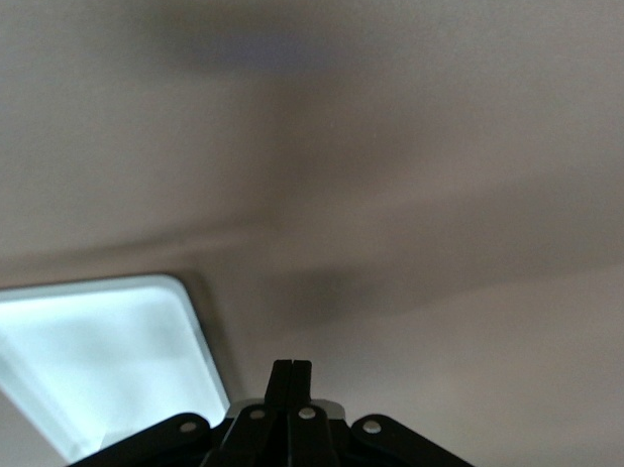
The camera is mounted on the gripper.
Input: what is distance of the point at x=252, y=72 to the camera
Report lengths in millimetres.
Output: 129 millimetres
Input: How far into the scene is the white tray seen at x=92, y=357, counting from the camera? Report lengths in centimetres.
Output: 19.4 centimetres
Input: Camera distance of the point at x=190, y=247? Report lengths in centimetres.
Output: 16.6 centimetres
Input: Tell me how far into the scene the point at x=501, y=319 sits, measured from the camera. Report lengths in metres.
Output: 0.199 metres
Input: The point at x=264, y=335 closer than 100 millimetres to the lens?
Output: nope
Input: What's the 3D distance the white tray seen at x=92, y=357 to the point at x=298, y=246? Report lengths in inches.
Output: 4.7 inches
